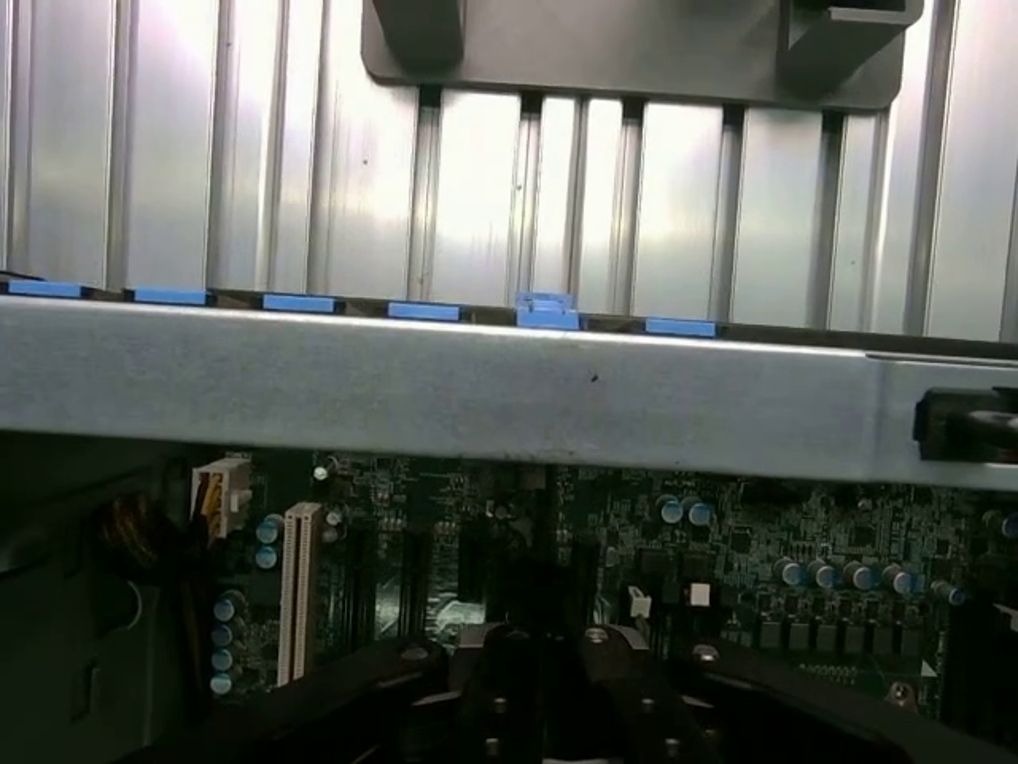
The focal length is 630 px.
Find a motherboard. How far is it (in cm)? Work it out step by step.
Position in the image: (347, 549)
Opposite edges: (215, 575), (964, 590)
Apparent size = √((964 − 215)² + (590 − 575)²) = 749 px
Actual size ≈ 27.4 cm
Distance from the camera = focal length × actual size / apparent size = 630 × 27.4 / 749 = 23.0 cm
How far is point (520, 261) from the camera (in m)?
0.24
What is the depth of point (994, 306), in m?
0.24
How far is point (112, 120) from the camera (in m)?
0.24
